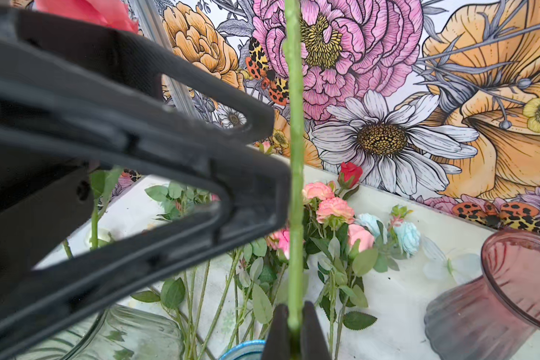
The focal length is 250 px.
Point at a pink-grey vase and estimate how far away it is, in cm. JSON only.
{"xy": [479, 312], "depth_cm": 28.4}
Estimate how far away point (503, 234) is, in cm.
27.1
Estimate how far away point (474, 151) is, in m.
0.453
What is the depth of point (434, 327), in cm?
37.1
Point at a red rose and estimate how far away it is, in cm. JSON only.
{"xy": [349, 175], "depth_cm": 58.9}
